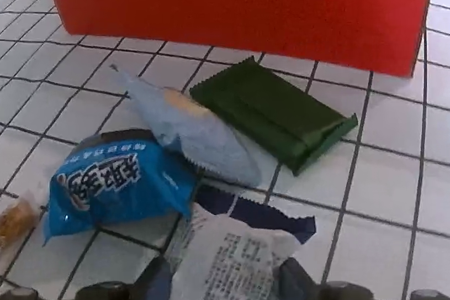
[request] If a scanner read the photo column by column starting from the right, which would it reach first: the bright blue packet near (118,177) or the dark green packet near (284,120)?
Options: the bright blue packet | the dark green packet
[reply] the dark green packet
[request] If the camera swivels sideways, in which direction, left or right, is the bright blue packet near (118,177) lost before it is ever centred?
Options: right | left
[reply] right
[request] Printing this photo line by line beginning at the top, would the bright blue packet near (118,177) start printing later than the dark green packet near (284,120)?
Options: no | yes
[reply] yes
